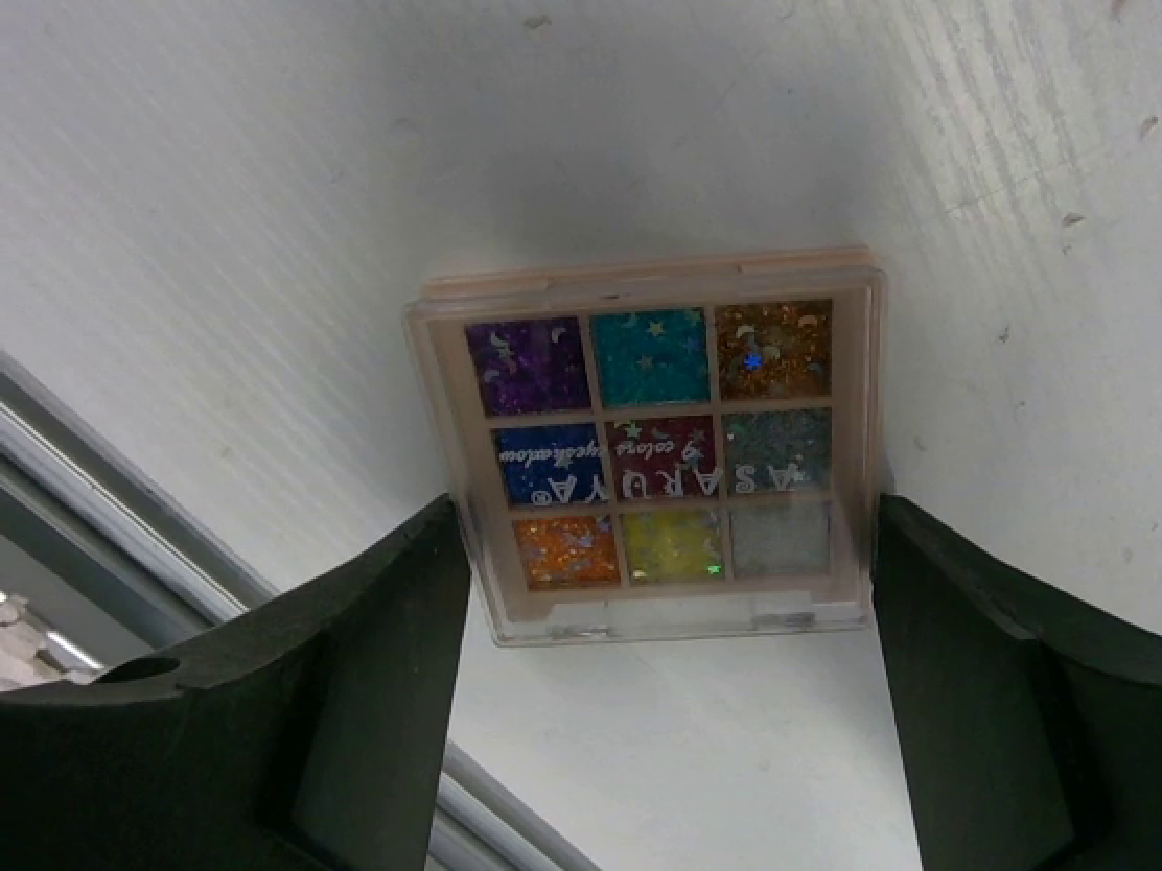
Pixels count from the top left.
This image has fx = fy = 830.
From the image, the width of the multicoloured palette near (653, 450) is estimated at 7.1 centimetres.
